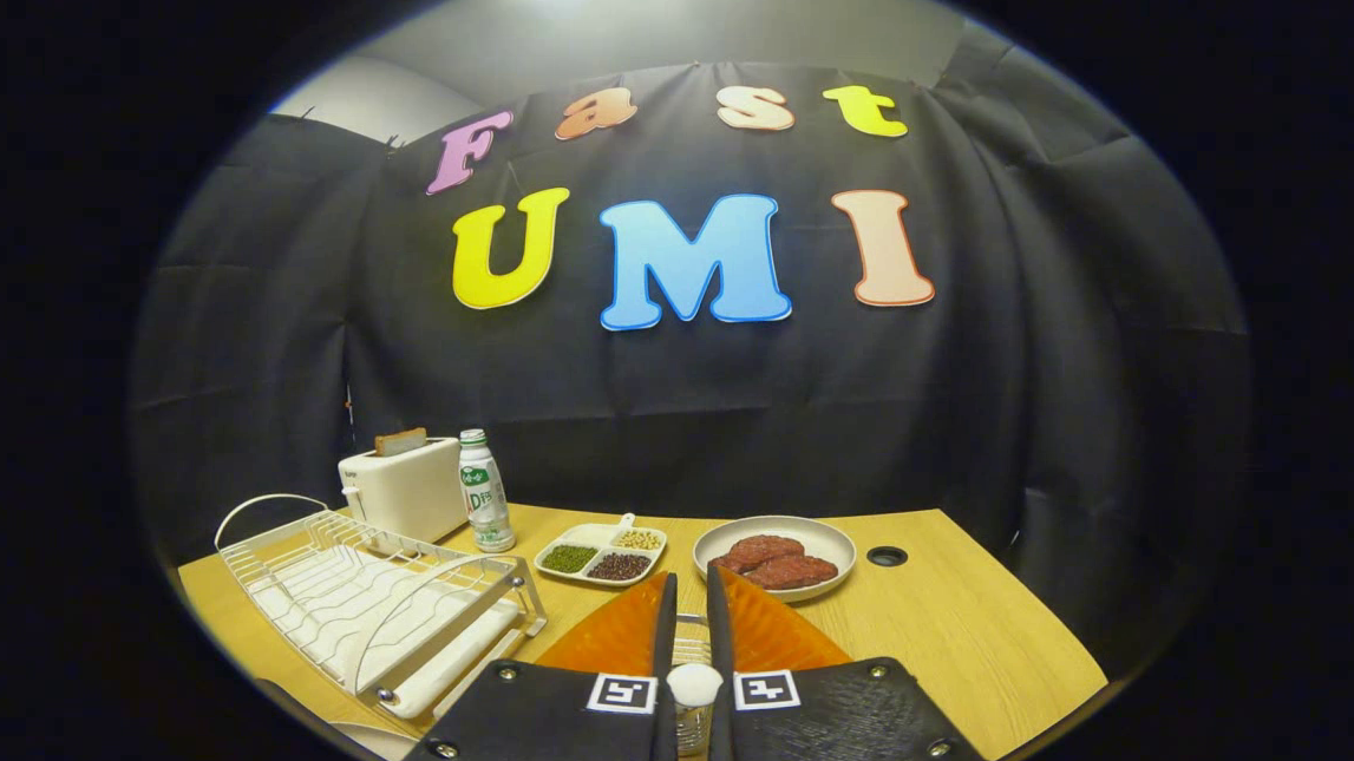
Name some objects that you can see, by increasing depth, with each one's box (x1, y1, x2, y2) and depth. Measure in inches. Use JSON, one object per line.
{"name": "raw meat patty", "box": [745, 553, 838, 590], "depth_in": 15.4}
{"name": "white toaster", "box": [339, 438, 466, 543], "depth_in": 17.3}
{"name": "raw meat patty", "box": [707, 534, 805, 575], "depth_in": 17.3}
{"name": "white green bottle", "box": [458, 428, 516, 552], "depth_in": 17.9}
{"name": "white divided plate", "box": [693, 516, 857, 603], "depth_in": 18.7}
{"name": "white divided plate", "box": [535, 514, 667, 588], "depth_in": 20.2}
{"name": "bread slice", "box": [375, 427, 427, 457], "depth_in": 20.2}
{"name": "pink letter I", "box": [831, 190, 936, 306], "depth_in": 23.7}
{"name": "blue letter M", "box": [600, 195, 792, 330], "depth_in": 24.7}
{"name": "yellow letter U", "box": [452, 188, 569, 309], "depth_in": 26.9}

